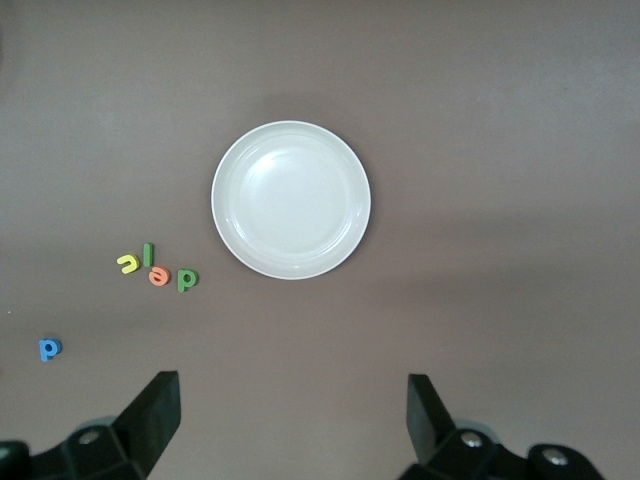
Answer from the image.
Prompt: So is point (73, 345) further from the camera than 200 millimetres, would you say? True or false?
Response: True.

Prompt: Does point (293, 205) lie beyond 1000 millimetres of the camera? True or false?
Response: False.

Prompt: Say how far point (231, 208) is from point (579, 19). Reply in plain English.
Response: roughly 478 millimetres

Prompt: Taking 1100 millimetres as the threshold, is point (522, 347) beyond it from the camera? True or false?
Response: False.

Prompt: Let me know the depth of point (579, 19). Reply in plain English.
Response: The depth is 454 millimetres.

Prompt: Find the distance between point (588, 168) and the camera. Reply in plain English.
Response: It's about 490 millimetres away.

